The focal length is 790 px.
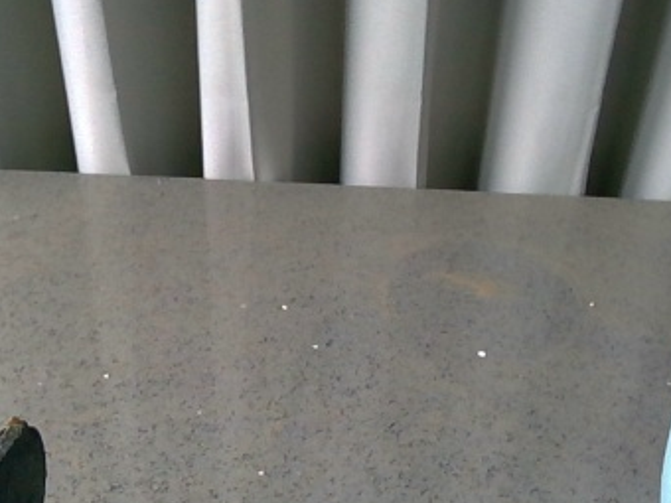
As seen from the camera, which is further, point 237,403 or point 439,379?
point 439,379

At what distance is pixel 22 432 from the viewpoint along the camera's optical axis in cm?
9.2

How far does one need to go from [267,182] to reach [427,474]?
15.05 inches

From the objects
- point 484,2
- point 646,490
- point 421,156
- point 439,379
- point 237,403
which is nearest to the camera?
point 646,490

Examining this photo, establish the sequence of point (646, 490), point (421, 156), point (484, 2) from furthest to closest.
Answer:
point (421, 156) → point (484, 2) → point (646, 490)

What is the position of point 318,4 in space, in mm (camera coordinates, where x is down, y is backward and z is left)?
(-207, -672, 15)

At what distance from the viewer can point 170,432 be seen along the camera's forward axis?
0.441 meters

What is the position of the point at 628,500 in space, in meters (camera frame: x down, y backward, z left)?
(0.131, -0.419, -0.154)

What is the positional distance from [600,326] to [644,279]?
8.5 cm

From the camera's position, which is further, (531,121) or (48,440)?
(531,121)

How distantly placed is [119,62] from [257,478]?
0.410 metres

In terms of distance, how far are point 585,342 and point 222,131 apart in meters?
0.359

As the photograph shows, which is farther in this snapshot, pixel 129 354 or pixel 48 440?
pixel 129 354

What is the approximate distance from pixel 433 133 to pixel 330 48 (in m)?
0.119

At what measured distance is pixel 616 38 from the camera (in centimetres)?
67.0

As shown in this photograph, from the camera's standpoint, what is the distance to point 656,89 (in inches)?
27.98

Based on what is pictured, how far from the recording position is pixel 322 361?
0.506 metres

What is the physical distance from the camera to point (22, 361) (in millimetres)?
489

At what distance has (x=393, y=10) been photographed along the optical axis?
64.8 cm

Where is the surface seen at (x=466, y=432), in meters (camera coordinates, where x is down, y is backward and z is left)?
(0.105, -0.456, -0.075)

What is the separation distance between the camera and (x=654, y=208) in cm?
73.3

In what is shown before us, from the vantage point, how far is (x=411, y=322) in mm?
550

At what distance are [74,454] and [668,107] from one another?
1.864 ft
